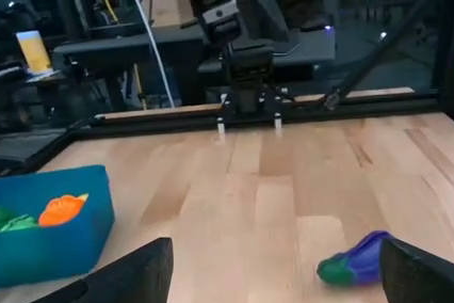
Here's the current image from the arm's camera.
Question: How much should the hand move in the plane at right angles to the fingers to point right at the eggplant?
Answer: Approximately 0.078 m right and 0.091 m down.

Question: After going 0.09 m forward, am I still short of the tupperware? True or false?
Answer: true

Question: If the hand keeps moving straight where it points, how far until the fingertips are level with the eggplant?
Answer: The eggplant is 0.149 m ahead.

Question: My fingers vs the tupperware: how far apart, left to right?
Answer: Approximately 0.227 m left.

